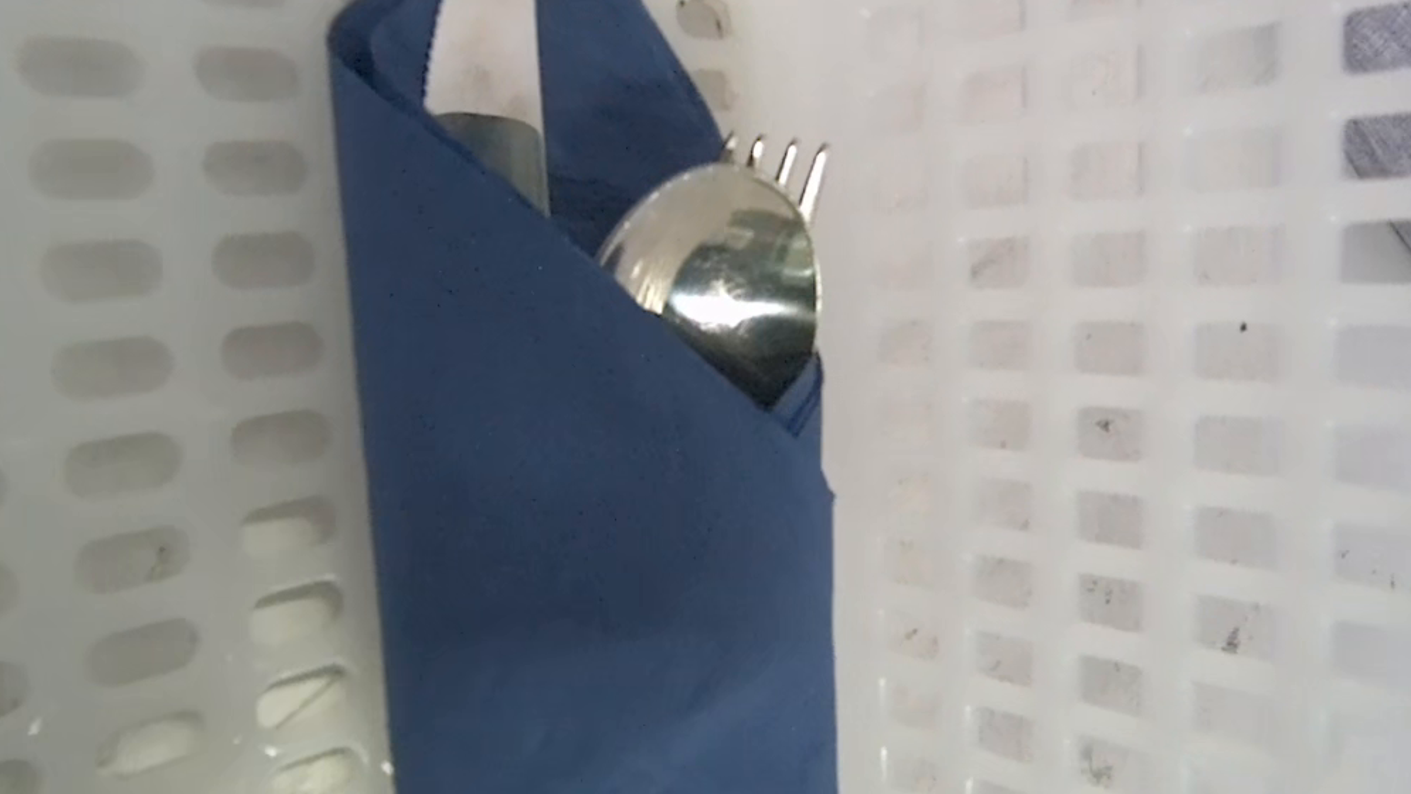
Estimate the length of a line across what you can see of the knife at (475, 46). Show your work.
Physical size ≈ 1.3 cm
Edges: (428, 50), (536, 43)
Size in pixels = sqrt((536 - 428)^2 + (50 - 43)^2) = 108 px
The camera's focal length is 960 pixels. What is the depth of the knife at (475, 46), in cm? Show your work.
Distance from the camera = focal length * physical size / size in pixels = 960 * 1.3 / 108 = 11.6 cm
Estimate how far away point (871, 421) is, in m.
0.15
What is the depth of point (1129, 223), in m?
0.12
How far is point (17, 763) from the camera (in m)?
0.10
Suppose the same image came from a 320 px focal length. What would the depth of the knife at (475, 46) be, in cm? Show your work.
Distance from the camera = focal length * physical size / size in pixels = 320 * 1.3 / 108 = 3.9 cm
